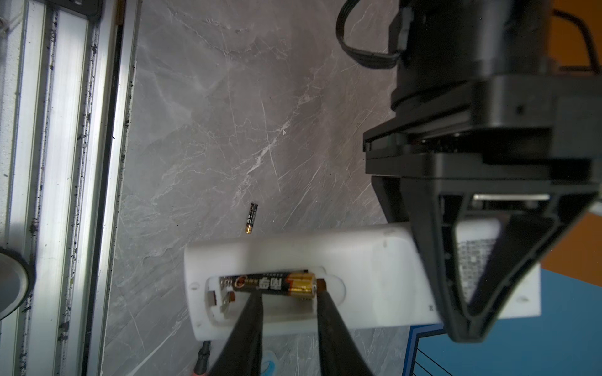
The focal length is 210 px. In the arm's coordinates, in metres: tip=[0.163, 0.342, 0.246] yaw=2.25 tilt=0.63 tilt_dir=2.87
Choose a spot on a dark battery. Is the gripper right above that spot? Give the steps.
Dark battery: pixel (295, 284)
Going straight down, the gripper lands at: (285, 295)
Error right in the image ≈ 0.005 m
Error up in the image ≈ 0.004 m
Image right, in the arm's axes = (cos(yaw), sin(yaw)) = (cos(2.25), sin(2.25)) = (-0.628, 0.778)
Image up, in the arm's axes = (-sin(yaw), cos(yaw)) = (-0.778, -0.628)
Move = error right × image right + error up × image up = 0.005 × (-0.628, 0.778) + 0.004 × (-0.778, -0.628) = (-0.006, 0.001) m
Target = tip + move = (0.163, 0.342) + (-0.006, 0.001) = (0.157, 0.343) m
Length of the move = √((-0.006)² + 0.001²) = 0.006 m
Lined up (within 0.02 m)? 0.006 < 0.02, so yes
